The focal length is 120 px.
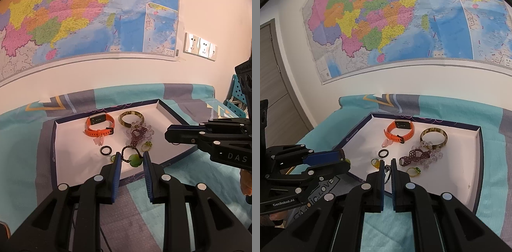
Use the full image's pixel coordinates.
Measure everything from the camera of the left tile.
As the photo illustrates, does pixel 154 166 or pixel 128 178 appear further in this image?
pixel 128 178

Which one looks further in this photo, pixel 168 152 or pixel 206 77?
pixel 206 77

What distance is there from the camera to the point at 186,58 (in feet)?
1.25

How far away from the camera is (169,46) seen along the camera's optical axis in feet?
1.08

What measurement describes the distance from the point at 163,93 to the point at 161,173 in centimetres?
39.0

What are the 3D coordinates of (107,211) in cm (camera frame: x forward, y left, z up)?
(14.3, 2.9, -12.6)

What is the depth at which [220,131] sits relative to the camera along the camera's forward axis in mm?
124

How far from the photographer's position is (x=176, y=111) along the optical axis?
1.134 ft

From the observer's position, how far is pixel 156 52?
13.28 inches

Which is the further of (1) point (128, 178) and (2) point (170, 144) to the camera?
(2) point (170, 144)

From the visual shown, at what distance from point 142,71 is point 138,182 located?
0.34 metres

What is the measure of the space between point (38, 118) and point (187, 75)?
592mm

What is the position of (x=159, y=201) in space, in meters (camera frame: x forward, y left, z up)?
(0.065, -0.022, -0.050)

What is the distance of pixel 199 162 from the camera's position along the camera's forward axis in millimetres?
206

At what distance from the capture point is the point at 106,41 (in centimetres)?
27.2

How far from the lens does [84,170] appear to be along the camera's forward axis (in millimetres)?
192

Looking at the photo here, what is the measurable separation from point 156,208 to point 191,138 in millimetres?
119
